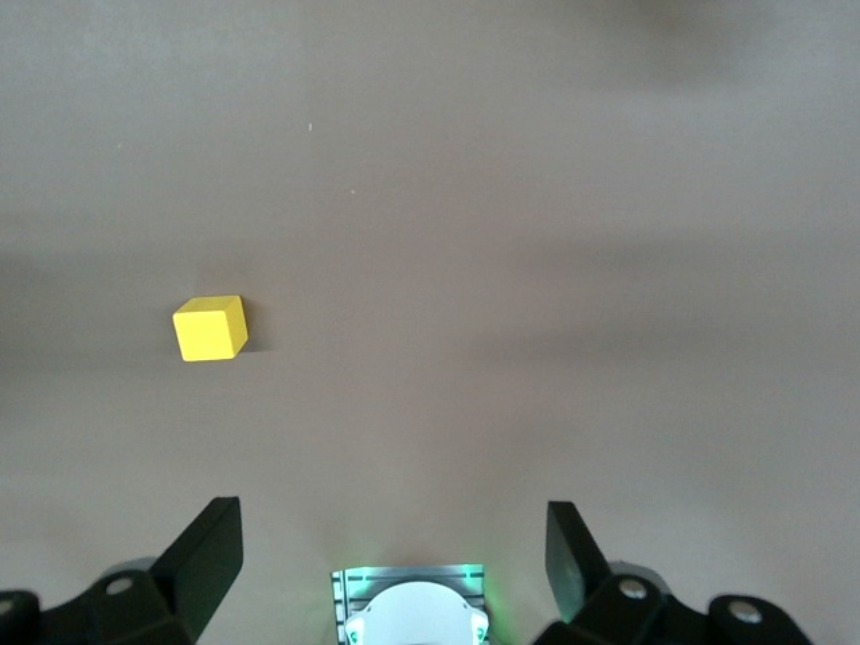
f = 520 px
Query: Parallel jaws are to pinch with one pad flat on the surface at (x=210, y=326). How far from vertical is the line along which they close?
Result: 4°
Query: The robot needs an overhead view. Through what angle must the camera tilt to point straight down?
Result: 20°
